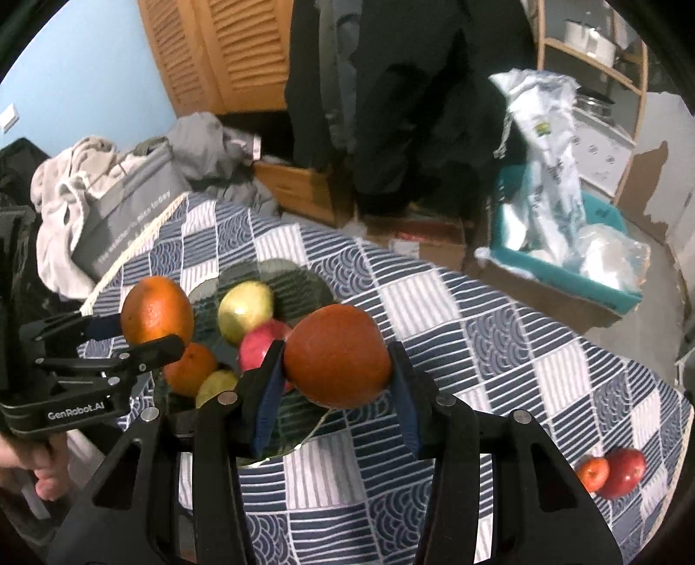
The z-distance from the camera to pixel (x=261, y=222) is 398 mm.
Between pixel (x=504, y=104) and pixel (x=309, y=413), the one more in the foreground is pixel (x=309, y=413).
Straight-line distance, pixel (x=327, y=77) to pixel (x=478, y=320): 482 mm.
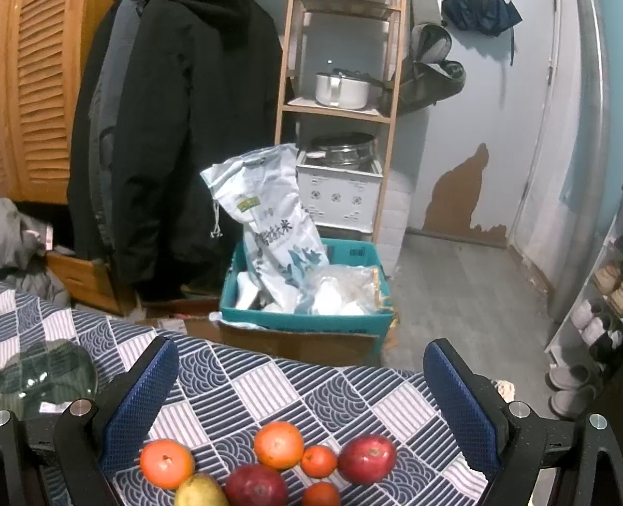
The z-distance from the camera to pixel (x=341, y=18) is 831 mm.
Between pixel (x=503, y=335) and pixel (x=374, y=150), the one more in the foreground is pixel (x=374, y=150).
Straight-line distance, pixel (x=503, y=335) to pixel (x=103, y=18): 1682 mm.
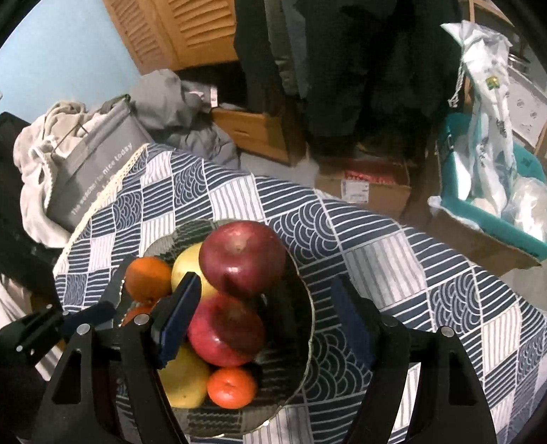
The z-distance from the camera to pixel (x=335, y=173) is 622 mm.
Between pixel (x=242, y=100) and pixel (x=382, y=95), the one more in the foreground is pixel (x=382, y=95).
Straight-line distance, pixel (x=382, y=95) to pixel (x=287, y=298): 424 mm.
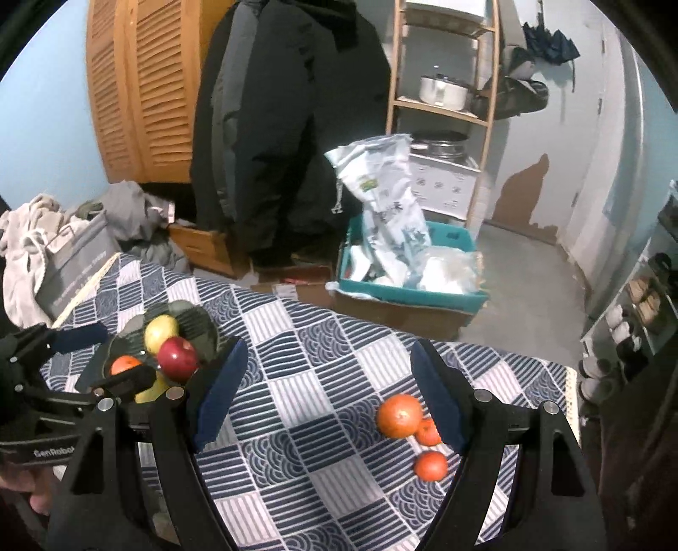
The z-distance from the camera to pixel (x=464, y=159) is 694 mm.
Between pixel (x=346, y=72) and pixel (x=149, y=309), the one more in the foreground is pixel (x=149, y=309).
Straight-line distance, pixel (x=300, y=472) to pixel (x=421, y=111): 1062 mm.
